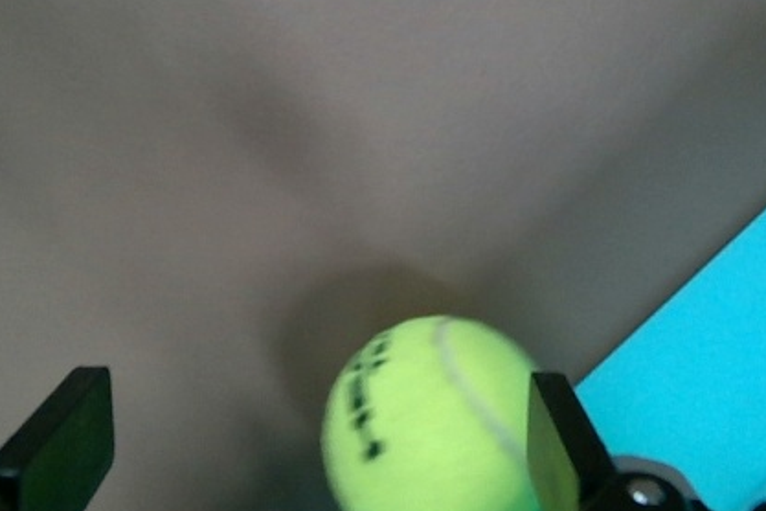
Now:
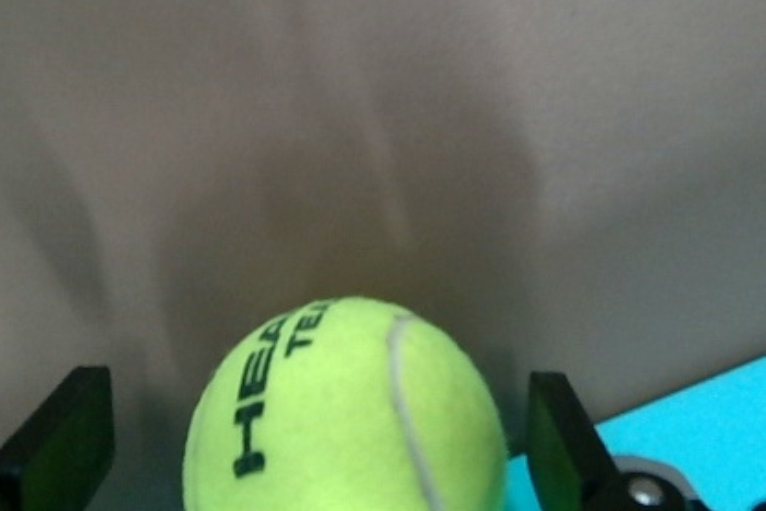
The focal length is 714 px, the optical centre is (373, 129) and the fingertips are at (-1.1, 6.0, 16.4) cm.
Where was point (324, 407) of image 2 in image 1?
[408, 398]
